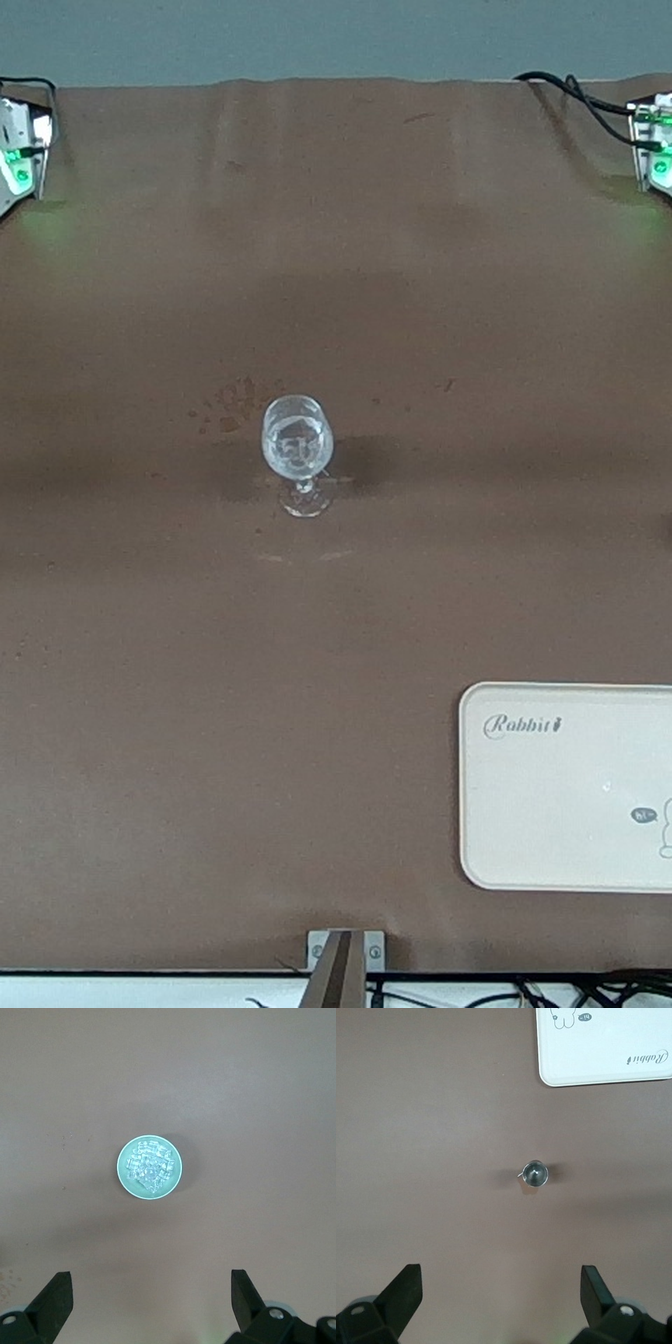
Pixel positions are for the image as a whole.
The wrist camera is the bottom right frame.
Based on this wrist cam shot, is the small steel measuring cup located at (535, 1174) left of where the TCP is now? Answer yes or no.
No
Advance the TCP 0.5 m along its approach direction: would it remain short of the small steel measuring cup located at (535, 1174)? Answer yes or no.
No
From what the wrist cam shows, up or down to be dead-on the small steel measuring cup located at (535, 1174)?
It's up.
